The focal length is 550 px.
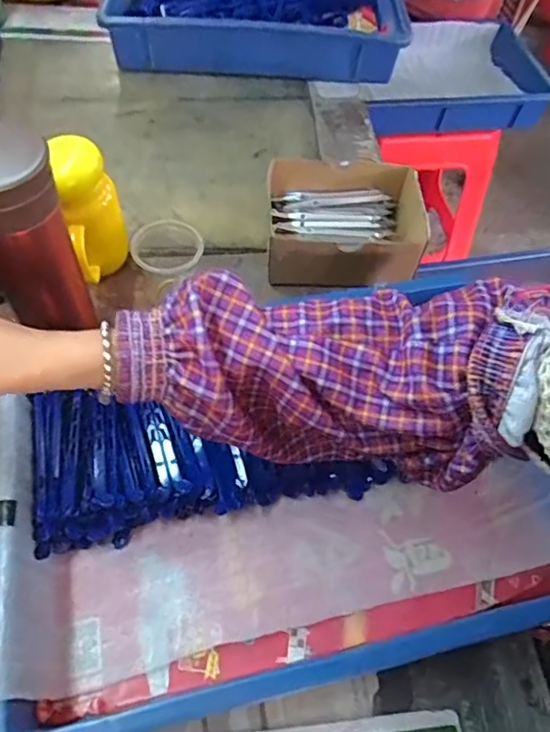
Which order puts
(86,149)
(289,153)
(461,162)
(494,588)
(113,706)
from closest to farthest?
1. (113,706)
2. (494,588)
3. (86,149)
4. (289,153)
5. (461,162)

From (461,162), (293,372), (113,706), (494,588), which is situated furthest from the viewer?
(461,162)

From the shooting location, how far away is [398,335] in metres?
0.332

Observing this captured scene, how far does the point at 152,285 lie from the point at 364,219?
0.807 ft

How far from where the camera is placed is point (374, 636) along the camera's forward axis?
0.400 m

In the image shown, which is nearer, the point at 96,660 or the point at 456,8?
the point at 96,660

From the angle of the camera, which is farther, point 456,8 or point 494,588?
point 456,8

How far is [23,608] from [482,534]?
1.137 ft

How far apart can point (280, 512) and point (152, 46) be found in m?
0.630

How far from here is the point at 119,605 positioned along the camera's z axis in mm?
404

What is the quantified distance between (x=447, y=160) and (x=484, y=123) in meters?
0.091

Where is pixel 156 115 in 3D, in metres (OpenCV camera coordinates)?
(-0.153, -0.324, 0.707)

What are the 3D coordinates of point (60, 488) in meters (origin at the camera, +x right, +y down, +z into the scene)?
(-0.161, 0.092, 0.411)

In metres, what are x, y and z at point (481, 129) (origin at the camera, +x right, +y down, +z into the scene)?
(0.398, -0.456, 1.051)

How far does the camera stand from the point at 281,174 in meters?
0.590

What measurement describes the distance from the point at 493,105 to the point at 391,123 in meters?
0.195

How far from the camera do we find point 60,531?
1.329 feet

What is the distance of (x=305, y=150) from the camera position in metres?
0.693

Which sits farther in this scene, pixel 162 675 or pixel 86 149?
pixel 86 149

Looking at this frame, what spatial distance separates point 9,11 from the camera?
2.620 feet

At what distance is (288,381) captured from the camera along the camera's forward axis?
320mm

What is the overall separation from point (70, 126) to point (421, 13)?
81.6 cm

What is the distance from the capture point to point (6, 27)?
78.7 centimetres
